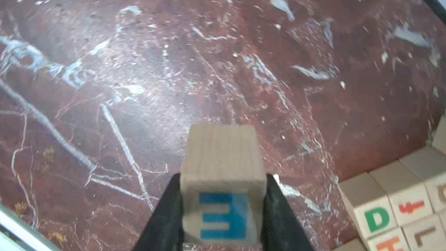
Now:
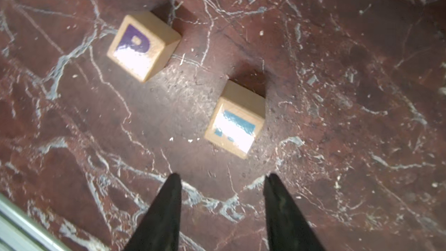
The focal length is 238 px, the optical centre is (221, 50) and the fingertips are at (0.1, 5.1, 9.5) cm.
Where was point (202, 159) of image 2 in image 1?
[49, 22]
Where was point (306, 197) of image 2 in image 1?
[140, 63]
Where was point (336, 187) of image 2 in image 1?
[164, 55]
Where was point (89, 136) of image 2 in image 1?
out of view
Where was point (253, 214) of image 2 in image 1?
[93, 79]
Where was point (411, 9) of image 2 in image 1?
out of view
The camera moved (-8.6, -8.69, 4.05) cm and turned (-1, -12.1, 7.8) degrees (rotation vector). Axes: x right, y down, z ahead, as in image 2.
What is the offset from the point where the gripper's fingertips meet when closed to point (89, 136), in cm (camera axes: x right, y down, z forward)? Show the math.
Same point in image 1: out of view, so can't triangulate
Estimated depth ≈ 19.9 cm
Right of the camera ≈ -11.1 cm
Down from the camera ≈ 6.7 cm
Offset = (right, down, depth) - fingertips = (-11.1, 6.7, 19.9) - (0.1, 5.1, 9.5) = (-11.2, 1.6, 10.4) cm
Between the fingers? no
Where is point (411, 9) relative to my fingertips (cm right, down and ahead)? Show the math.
Same point in image 1: out of view, so can't triangulate
Estimated depth ≈ 13.9 cm
Right of the camera ≈ 11.1 cm
Down from the camera ≈ -2.2 cm
Offset = (right, down, depth) - fingertips = (11.1, -2.2, 13.9) - (0.1, 5.1, 9.5) = (11.0, -7.3, 4.4) cm
Between the fingers? no
